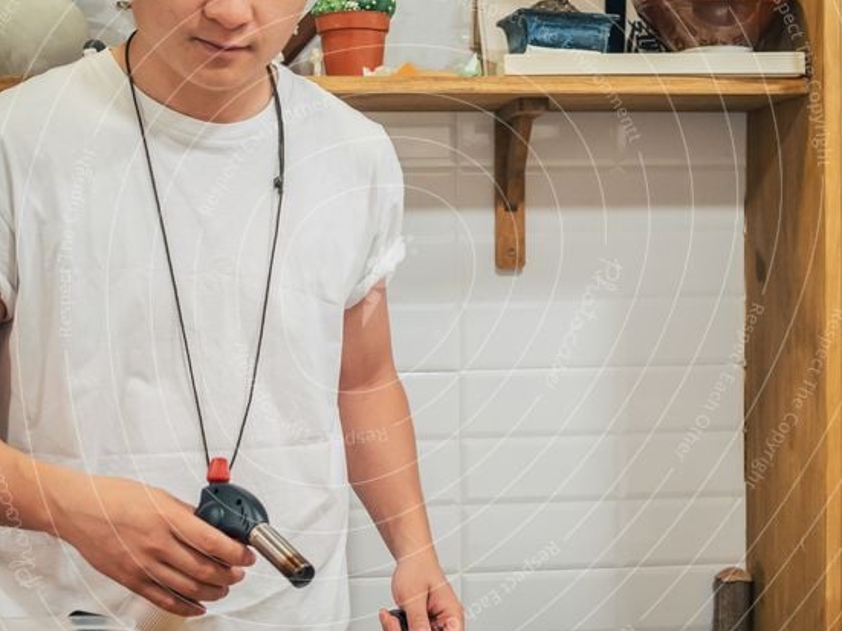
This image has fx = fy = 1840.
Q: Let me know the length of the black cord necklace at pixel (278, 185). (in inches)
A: 15.5
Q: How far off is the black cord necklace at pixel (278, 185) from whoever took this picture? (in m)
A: 1.599
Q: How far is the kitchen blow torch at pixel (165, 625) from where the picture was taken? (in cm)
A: 161.5
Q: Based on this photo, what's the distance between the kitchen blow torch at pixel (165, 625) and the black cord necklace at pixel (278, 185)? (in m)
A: 0.398
